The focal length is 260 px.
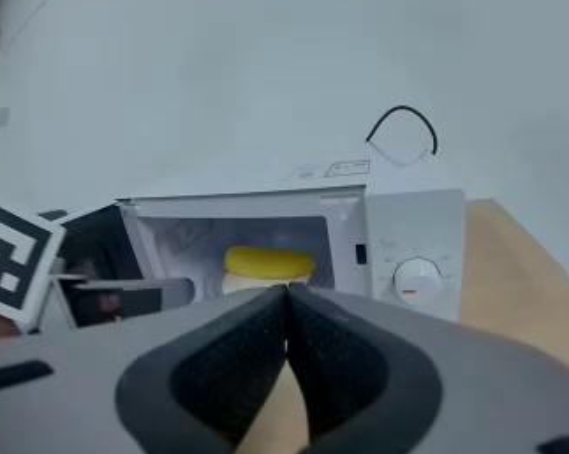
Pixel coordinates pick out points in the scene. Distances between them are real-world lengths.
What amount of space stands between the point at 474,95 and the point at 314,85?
445 mm

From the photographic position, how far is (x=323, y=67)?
2.080 feet

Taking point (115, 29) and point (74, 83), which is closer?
point (115, 29)

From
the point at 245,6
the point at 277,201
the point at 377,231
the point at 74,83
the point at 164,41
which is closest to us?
the point at 377,231

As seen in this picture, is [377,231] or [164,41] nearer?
[377,231]

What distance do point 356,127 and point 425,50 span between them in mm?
284

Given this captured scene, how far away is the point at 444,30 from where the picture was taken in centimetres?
49.0

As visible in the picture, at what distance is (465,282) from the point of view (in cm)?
39.5

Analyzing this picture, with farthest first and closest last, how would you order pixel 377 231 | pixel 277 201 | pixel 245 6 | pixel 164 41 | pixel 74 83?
pixel 74 83 → pixel 164 41 → pixel 245 6 → pixel 277 201 → pixel 377 231

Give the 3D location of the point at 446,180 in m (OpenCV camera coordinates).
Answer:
(0.131, -0.032, 0.192)

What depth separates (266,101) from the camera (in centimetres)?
72.8

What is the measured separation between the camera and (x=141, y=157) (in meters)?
0.991

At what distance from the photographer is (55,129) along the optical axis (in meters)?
1.167

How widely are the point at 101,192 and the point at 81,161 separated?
0.684 ft

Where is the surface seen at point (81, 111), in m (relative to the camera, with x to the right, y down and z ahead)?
(-1.004, -0.498, 1.032)

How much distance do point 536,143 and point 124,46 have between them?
1478mm

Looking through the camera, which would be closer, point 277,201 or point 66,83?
point 277,201

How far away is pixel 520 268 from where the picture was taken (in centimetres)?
37.4

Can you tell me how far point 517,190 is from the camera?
60.9 cm

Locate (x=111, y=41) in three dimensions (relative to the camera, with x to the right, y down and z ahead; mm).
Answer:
(-752, -730, 820)

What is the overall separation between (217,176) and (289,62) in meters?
0.501

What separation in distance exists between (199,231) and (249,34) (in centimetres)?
59.8

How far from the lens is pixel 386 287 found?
9.01 inches
